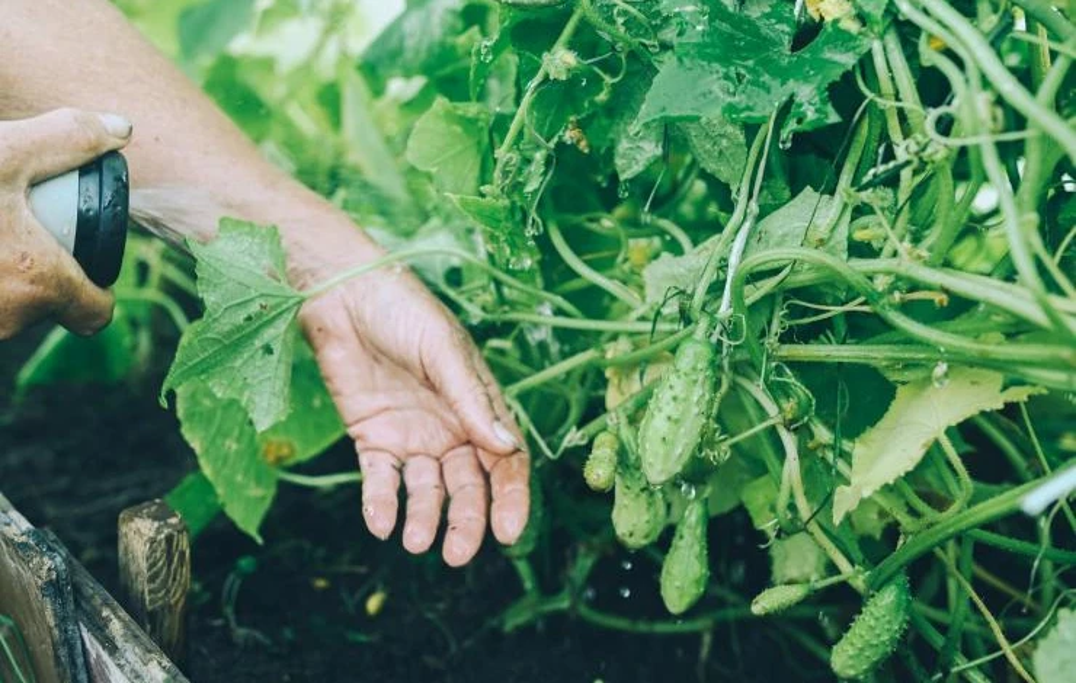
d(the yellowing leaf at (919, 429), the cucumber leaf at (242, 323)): 39 centimetres
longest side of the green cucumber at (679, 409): 9 centimetres
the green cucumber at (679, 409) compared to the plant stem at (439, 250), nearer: the green cucumber
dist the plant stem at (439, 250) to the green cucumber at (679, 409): 23 centimetres
